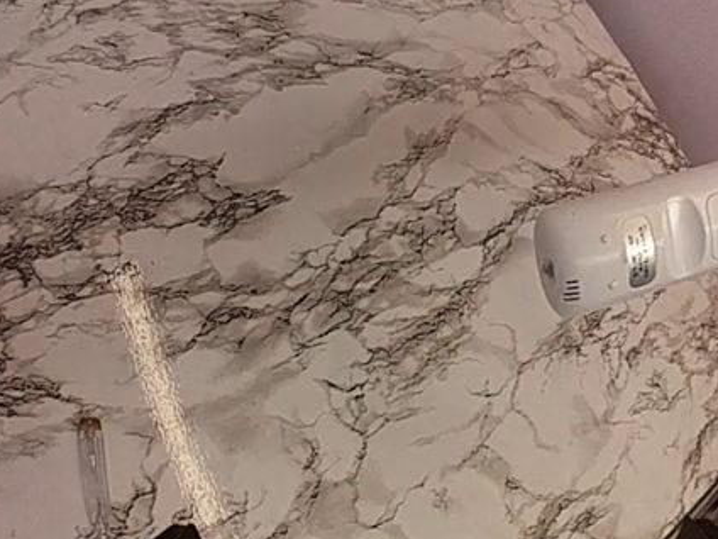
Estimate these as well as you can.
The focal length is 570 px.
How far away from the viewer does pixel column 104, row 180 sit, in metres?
Estimated at 0.362 m.
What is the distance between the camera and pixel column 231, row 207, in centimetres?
Roughly 39.1 cm from the viewpoint.
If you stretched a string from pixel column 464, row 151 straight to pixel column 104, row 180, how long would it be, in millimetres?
The distance is about 304 mm.
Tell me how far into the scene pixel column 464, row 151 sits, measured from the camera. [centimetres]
I'd say 49.8 cm.
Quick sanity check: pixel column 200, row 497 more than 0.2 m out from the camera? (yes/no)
Yes
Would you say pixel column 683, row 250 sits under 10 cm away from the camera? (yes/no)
No
